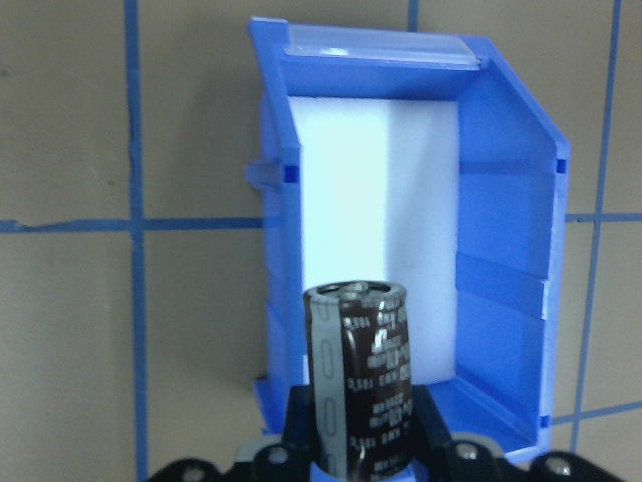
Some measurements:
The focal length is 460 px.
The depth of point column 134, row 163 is 36.0 cm.
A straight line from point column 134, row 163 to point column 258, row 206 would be 10.2 cm long.
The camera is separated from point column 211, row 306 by 39.3 cm.
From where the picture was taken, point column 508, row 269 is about 38.4 cm away.
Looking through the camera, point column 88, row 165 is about 35.1 cm away.
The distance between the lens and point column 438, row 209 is 42.8 cm.
